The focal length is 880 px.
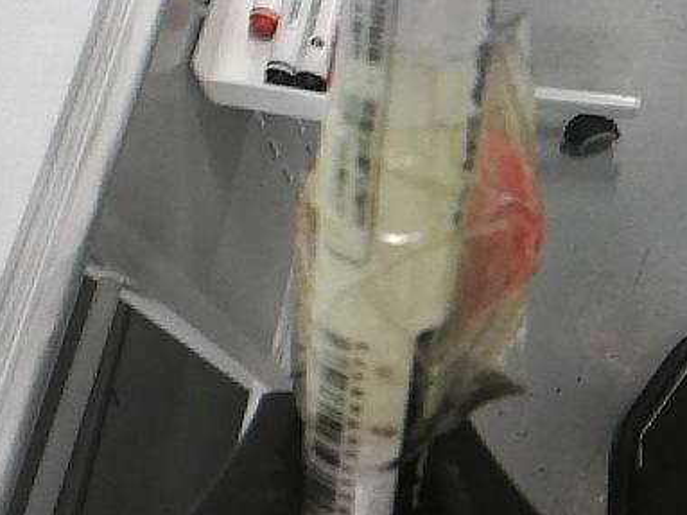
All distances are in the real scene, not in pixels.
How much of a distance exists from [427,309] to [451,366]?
0.43 inches

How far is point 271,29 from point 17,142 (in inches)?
8.51

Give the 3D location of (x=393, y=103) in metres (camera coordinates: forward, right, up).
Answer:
(0.081, 0.005, 0.014)

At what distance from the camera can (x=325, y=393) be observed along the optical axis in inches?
3.72

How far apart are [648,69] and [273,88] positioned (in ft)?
2.85

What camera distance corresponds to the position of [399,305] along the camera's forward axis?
0.289 feet

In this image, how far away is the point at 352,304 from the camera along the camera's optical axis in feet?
0.29

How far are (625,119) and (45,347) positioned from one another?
1013 mm

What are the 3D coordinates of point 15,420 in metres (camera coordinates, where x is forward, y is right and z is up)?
(0.242, -0.087, -0.043)

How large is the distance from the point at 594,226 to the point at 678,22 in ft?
1.05

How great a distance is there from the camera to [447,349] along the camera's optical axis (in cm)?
9.5

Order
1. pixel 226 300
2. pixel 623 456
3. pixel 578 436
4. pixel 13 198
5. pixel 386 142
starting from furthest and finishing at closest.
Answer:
pixel 578 436
pixel 623 456
pixel 226 300
pixel 13 198
pixel 386 142

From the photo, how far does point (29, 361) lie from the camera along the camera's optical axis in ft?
0.80

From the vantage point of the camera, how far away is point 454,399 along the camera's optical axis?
0.10 m

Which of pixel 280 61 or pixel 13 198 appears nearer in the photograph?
pixel 13 198

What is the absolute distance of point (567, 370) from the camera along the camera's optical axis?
3.408ft

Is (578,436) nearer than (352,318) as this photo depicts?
No

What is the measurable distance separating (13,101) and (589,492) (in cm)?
87.7

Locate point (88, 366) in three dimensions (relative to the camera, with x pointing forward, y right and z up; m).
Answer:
(0.372, -0.105, -0.045)

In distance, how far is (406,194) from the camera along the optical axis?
0.08 meters

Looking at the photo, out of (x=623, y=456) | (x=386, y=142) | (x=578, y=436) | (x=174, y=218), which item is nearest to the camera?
(x=386, y=142)

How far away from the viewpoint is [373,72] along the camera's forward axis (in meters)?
0.08

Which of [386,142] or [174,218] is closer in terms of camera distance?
[386,142]
